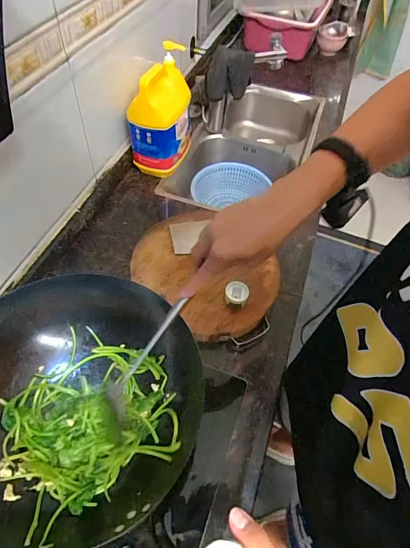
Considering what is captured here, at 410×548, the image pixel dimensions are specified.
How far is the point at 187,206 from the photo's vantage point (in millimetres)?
1016

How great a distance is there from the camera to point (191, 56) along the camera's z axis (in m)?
1.373

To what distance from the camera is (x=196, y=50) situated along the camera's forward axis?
1374mm

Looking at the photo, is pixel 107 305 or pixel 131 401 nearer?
pixel 131 401

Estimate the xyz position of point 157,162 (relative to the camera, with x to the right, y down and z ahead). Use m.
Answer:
(-0.137, -0.324, 1.019)

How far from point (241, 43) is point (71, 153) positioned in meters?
1.369

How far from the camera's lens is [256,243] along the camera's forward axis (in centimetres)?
41.3

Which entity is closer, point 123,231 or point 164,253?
point 164,253

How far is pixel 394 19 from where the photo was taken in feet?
6.738

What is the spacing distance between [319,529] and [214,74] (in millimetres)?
1169

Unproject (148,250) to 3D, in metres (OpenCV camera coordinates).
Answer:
(-0.136, -0.058, 0.849)

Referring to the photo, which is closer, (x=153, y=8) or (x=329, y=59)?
(x=153, y=8)

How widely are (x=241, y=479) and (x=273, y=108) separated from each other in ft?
4.584

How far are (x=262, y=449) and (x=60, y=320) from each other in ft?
1.435

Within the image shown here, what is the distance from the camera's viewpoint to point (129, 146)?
1034 mm

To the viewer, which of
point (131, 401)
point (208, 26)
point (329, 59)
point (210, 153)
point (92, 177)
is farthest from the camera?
point (208, 26)

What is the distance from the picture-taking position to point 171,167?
1044 millimetres

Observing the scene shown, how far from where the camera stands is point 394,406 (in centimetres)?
33.1

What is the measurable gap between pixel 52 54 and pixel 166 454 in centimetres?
73.1

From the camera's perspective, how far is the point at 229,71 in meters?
1.090

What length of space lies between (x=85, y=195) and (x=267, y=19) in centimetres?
122.9

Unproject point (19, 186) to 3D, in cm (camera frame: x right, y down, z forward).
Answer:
(-43.8, -20.8, 82.9)

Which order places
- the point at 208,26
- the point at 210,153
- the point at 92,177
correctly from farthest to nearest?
the point at 208,26 > the point at 210,153 > the point at 92,177
